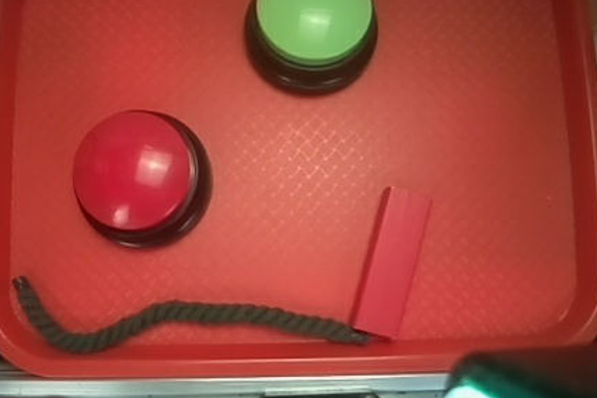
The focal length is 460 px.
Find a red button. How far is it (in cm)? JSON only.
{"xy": [136, 173], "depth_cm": 26.8}
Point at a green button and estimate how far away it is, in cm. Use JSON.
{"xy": [313, 11], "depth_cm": 27.9}
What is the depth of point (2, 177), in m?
0.295
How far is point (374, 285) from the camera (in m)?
0.291
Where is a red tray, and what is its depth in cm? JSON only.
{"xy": [496, 100], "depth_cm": 31.1}
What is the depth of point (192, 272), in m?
0.298
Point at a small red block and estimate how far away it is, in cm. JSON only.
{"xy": [393, 261], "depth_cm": 29.2}
